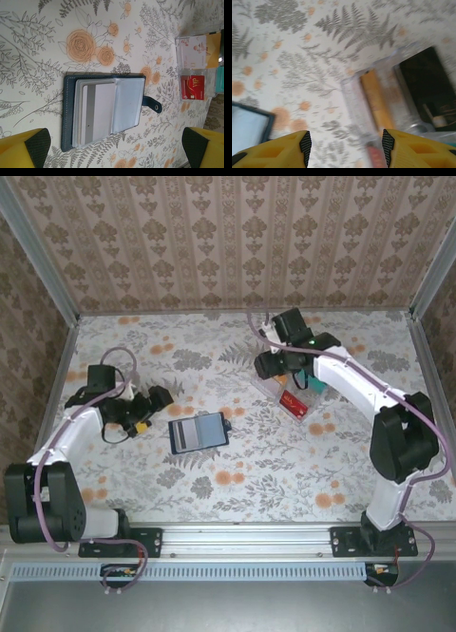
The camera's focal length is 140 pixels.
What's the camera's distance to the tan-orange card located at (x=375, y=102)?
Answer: 17.8 cm
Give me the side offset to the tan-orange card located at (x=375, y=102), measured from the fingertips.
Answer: 4.0 cm to the right
